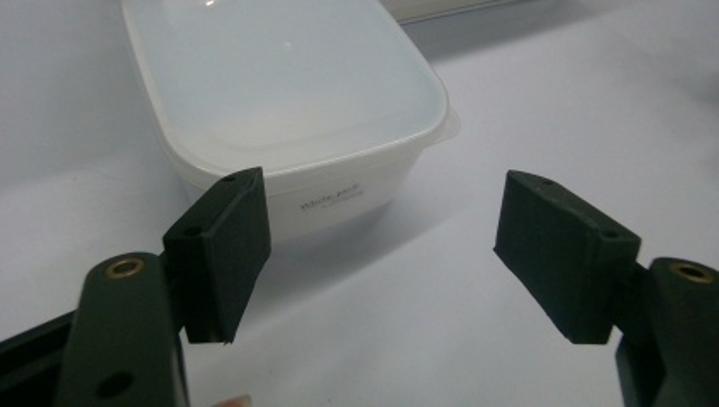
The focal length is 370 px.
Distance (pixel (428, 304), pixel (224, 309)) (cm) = 11.5
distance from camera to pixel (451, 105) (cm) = 24.8
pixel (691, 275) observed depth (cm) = 6.9
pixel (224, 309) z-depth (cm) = 7.6
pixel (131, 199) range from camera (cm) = 16.8
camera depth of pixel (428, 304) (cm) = 17.1
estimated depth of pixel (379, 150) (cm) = 13.4
